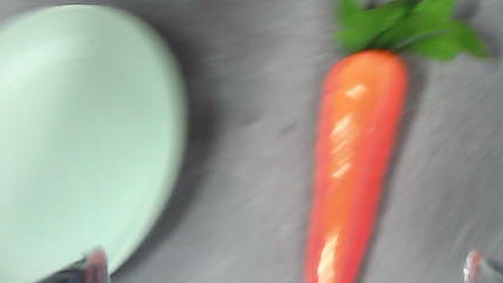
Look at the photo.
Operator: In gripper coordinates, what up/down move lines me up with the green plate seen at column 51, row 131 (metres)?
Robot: Go 0.03 metres down.
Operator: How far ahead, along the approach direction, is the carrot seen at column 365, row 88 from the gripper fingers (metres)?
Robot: Roughly 0.14 metres.
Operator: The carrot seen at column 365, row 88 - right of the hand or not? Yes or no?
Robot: yes
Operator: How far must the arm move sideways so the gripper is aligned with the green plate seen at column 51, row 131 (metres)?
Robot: Looks like 0.16 metres left.
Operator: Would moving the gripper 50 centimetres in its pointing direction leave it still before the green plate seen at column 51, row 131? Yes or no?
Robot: no
